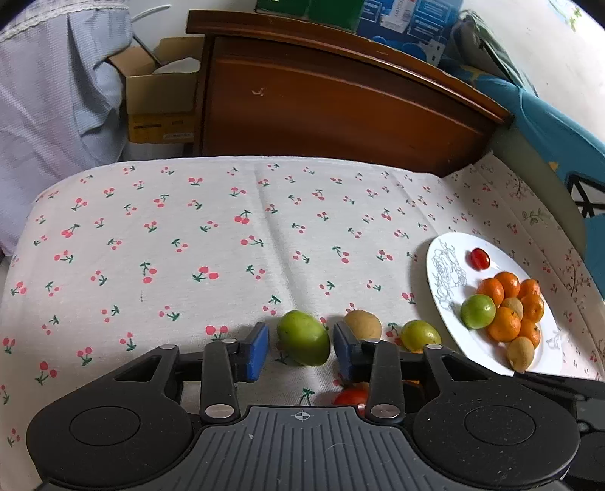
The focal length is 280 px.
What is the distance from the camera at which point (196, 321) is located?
6.42 inches

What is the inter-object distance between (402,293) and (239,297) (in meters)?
0.131

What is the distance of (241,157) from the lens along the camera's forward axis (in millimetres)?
291

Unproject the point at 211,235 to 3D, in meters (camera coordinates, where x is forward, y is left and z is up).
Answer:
(0.212, 0.072, 0.020)

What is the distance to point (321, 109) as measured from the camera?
1.045ft

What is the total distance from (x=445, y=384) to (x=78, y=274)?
0.719ft

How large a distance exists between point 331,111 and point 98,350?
0.348 meters

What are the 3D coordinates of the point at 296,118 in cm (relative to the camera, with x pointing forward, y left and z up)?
(32.4, 0.8, 17.9)

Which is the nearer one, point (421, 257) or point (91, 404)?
point (91, 404)

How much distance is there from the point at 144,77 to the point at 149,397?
0.471 metres

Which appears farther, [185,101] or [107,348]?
[185,101]

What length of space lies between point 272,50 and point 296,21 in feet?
0.151

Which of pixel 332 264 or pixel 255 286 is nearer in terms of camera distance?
pixel 255 286

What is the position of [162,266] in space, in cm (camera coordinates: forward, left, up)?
(18.1, 9.9, -0.4)

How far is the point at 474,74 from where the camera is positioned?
0.395 meters

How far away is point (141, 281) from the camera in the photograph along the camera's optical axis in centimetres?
16.8

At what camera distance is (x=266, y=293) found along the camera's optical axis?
0.623ft

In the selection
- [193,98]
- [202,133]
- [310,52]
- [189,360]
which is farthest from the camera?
[193,98]

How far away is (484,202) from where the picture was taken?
0.364 meters

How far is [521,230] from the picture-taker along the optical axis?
0.320 m

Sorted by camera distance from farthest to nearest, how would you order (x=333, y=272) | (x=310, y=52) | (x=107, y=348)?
1. (x=310, y=52)
2. (x=333, y=272)
3. (x=107, y=348)

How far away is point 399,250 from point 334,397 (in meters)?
0.159

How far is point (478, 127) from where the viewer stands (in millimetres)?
356
